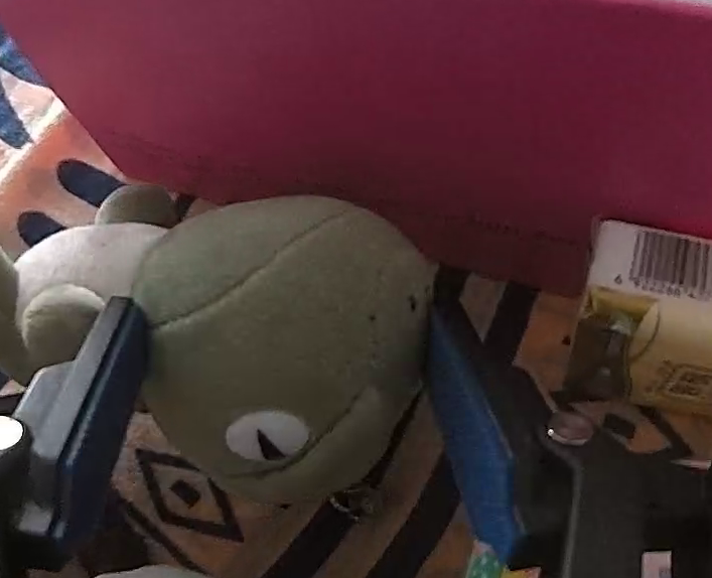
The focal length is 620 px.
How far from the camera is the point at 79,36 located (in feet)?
0.486

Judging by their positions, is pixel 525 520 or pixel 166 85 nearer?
pixel 525 520

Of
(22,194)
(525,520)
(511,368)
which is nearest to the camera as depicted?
(525,520)

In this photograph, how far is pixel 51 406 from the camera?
0.276 feet

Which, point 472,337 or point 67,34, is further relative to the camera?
point 67,34

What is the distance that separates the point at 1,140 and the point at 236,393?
0.233 meters

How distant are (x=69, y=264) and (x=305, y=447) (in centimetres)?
7.3

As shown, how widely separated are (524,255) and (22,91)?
0.265m

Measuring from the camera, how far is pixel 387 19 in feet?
0.333

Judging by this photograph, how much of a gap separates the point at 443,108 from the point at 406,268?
33 millimetres

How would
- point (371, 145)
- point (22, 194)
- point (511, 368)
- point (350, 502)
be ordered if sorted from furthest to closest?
1. point (22, 194)
2. point (350, 502)
3. point (371, 145)
4. point (511, 368)

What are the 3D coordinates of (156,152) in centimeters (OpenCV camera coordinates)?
(-6.8, -4.5, 19.9)

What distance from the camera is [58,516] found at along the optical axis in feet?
0.227

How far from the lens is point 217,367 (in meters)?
0.108

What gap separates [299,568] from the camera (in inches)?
6.13

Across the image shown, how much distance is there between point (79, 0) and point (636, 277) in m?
0.145

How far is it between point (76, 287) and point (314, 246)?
0.055 m

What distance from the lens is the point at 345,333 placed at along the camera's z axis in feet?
0.355

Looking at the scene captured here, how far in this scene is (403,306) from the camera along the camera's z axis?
4.50 inches

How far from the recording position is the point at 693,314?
11.1 centimetres

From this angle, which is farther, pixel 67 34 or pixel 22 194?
pixel 22 194

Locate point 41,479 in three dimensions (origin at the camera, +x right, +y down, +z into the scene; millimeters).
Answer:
(-40, 27, 72)

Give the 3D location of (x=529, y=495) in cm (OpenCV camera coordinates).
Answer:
(2.3, 2.8, 7.7)
